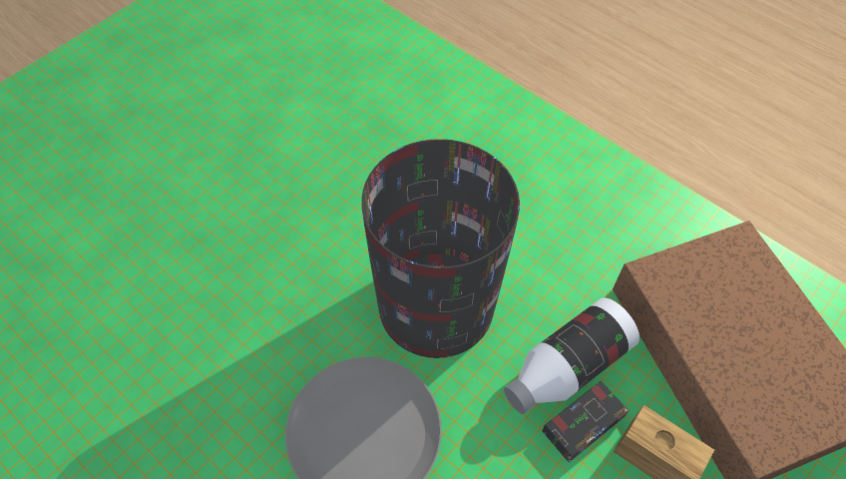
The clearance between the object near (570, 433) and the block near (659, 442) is 7 mm.
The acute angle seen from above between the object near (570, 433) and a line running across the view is 37 degrees.
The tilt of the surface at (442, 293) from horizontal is 89 degrees.
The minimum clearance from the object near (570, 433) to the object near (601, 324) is 6 mm.
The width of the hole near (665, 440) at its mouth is 18 mm.
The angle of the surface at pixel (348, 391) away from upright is 90 degrees.
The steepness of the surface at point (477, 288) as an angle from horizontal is 89 degrees.
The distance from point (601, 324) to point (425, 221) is 202 mm.
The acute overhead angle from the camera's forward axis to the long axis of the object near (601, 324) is 53 degrees.
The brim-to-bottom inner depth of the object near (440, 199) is 184 mm.
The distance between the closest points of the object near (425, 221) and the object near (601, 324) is 49 mm.
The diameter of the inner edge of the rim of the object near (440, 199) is 130 mm.
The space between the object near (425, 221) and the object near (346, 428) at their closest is 21 mm.
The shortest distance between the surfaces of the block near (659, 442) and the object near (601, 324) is 50 mm.
